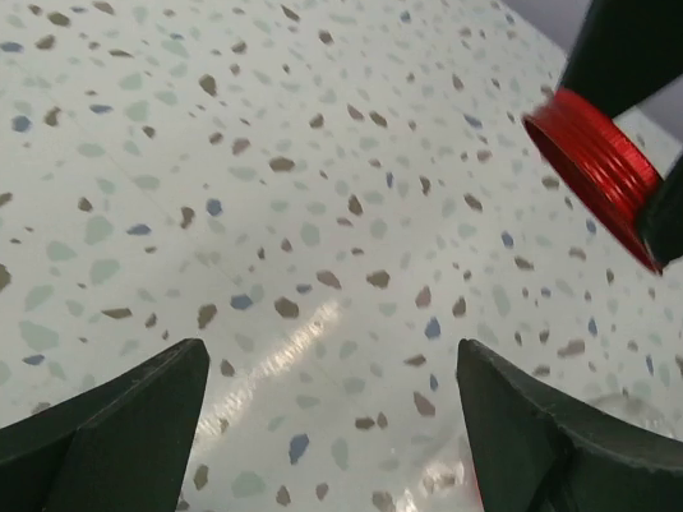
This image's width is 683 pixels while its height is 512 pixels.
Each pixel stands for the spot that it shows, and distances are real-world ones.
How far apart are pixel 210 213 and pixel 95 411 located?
1.012 ft

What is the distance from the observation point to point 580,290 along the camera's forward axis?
43.5 cm

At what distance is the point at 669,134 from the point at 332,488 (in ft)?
1.95

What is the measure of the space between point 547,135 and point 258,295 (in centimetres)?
27.0

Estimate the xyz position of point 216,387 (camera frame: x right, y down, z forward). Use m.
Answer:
(-0.082, 0.086, 0.325)

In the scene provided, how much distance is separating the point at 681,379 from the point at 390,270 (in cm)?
27.2

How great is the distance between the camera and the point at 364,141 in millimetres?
459

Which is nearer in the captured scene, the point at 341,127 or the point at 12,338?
the point at 12,338

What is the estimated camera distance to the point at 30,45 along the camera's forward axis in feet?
1.38

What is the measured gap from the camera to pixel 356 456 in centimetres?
32.4

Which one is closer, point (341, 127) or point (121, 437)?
point (121, 437)

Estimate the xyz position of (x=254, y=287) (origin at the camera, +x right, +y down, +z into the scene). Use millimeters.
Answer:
(-63, 23, 365)

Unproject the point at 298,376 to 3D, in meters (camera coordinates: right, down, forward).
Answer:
(-0.030, 0.082, 0.341)

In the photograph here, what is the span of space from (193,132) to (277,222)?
0.11 meters

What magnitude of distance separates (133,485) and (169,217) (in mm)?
303

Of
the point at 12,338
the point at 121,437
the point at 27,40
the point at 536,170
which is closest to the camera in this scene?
the point at 121,437

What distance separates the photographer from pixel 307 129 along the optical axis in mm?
449

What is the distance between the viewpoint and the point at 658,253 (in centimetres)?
11.8

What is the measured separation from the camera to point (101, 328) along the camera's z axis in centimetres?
32.7

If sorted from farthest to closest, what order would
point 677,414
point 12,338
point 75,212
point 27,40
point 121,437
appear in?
point 27,40, point 677,414, point 75,212, point 12,338, point 121,437

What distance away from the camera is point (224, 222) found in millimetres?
385

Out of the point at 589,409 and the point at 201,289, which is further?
the point at 201,289

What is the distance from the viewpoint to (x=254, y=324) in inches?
13.84
